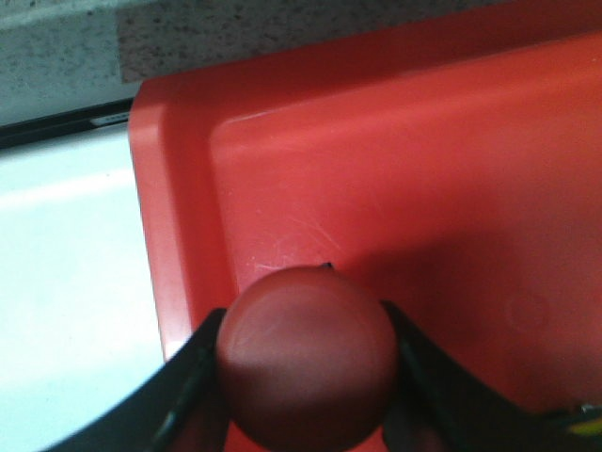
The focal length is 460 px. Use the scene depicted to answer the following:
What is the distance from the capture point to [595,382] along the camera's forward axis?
17.8 centimetres

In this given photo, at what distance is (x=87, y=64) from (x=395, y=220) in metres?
0.128

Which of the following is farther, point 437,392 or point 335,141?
point 335,141

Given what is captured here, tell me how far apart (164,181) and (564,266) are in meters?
0.160

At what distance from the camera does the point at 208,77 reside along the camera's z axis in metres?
0.180

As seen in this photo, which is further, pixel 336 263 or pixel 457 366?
pixel 336 263

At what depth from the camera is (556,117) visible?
195 millimetres

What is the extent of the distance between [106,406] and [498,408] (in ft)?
0.549

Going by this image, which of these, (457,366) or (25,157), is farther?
(25,157)

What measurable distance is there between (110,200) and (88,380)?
0.248ft

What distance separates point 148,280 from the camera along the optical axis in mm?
198

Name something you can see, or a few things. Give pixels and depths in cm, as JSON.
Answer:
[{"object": "red tray", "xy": [452, 189], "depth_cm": 19.4}, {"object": "red button", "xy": [306, 353], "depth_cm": 8.5}]

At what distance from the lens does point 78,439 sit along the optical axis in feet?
0.214

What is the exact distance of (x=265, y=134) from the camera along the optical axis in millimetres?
202

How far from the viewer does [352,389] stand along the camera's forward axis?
83 mm

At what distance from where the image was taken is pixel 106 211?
203 mm

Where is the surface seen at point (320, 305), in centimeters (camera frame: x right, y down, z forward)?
(0.4, 1.7, 8.7)

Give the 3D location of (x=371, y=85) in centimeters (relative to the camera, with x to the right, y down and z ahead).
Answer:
(3.1, -5.5, 19.8)
